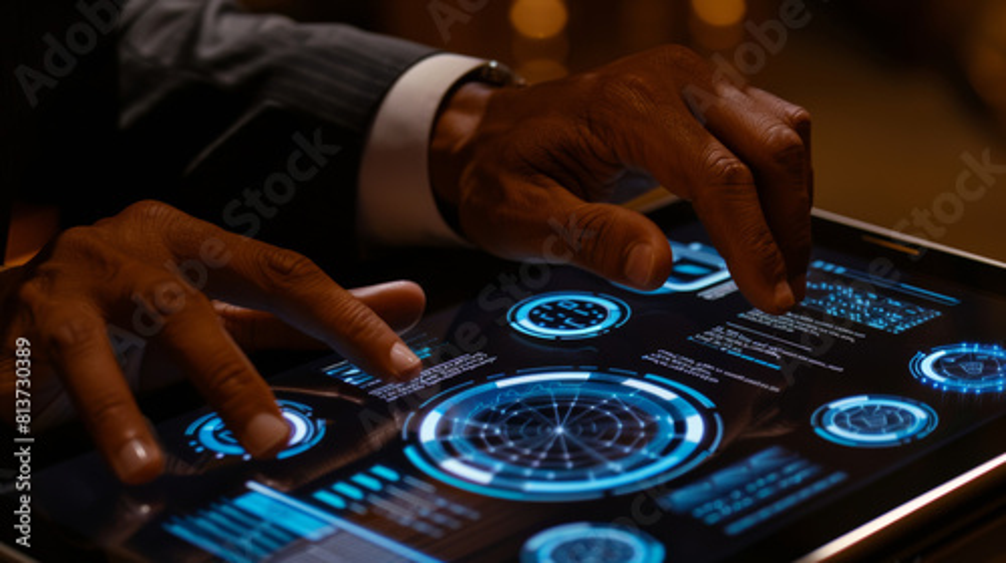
Prompt: How far away from the viewer does the white shirt cuff sit, in inches?
Response: ~27 inches.

